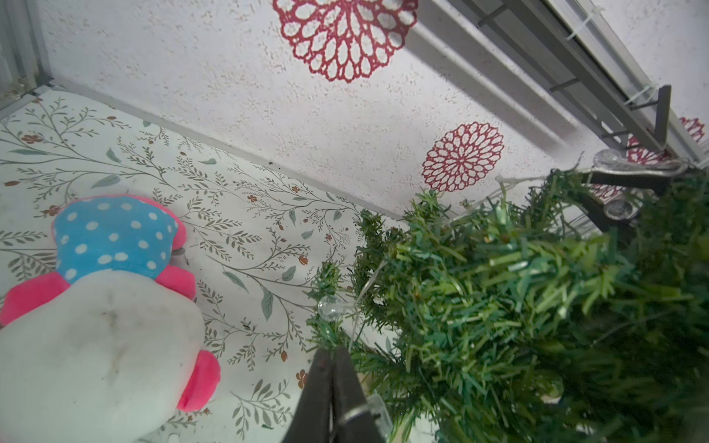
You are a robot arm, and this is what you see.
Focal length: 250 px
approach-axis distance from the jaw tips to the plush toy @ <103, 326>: 5.6 cm
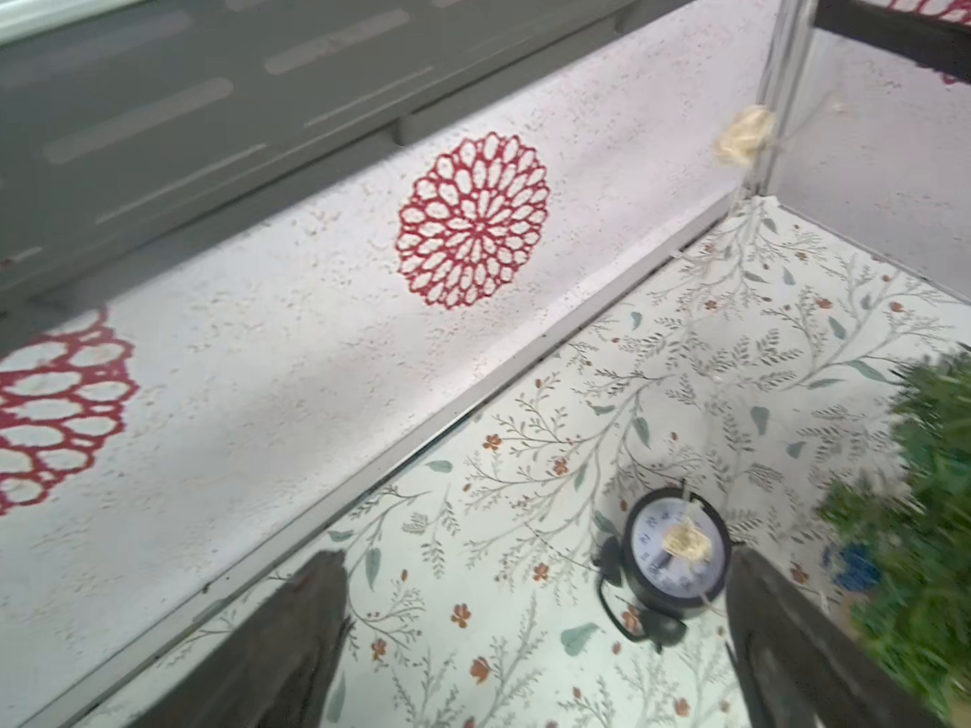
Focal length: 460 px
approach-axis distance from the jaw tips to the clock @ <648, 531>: 20.0 cm
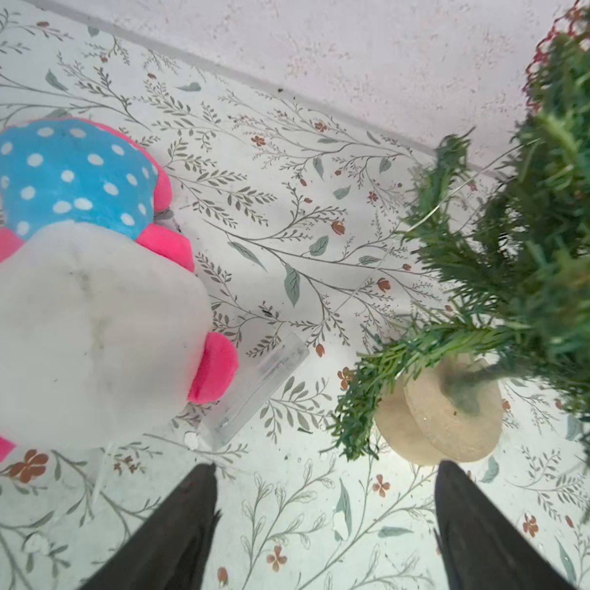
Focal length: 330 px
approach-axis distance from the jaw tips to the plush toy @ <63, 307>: 7.1 cm
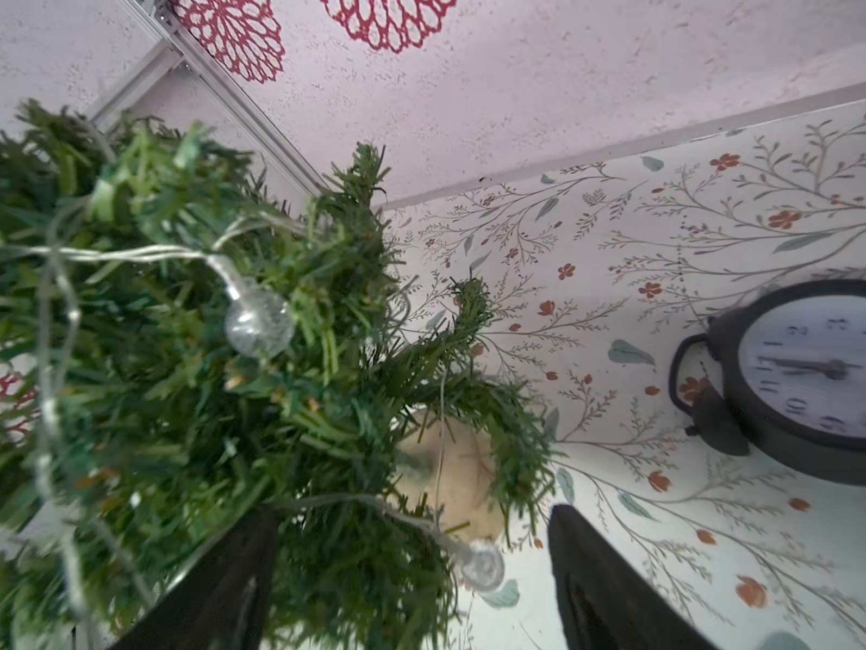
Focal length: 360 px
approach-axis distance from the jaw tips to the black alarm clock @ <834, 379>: 8.5 cm
